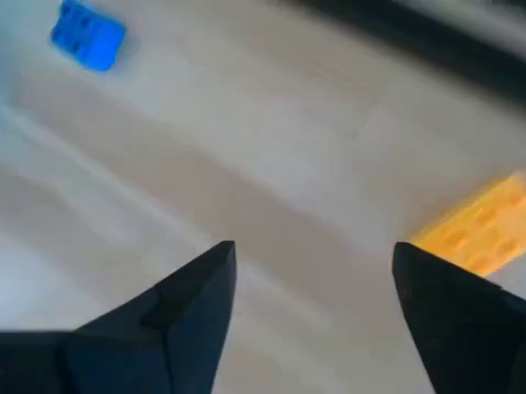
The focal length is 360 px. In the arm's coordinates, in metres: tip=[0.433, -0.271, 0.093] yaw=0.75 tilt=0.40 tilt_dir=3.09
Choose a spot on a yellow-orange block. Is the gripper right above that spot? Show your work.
Yellow-orange block: at (491, 227)
Spot straight below the gripper: (346, 216)
Error right in the picture ≈ 0.073 m
Error up in the picture ≈ -0.002 m
Picture right, in the arm's axes = (cos(yaw), sin(yaw)) = (cos(0.75), sin(0.75)) = (0.732, 0.682)
Picture up, in the arm's axes = (-sin(yaw), cos(yaw)) = (-0.682, 0.732)
Move = error right × picture right + error up × picture up = 0.073 × (0.732, 0.682) + (-0.002) × (-0.682, 0.732) = (0.055, 0.048) m
New position = tip + move = (0.433, -0.271) + (0.055, 0.048) = (0.488, -0.223) m
Distance to move = √(0.055² + 0.048²) = 0.073 m
Lined up (within 0.02 m)? 0.073 ≥ 0.02, so no
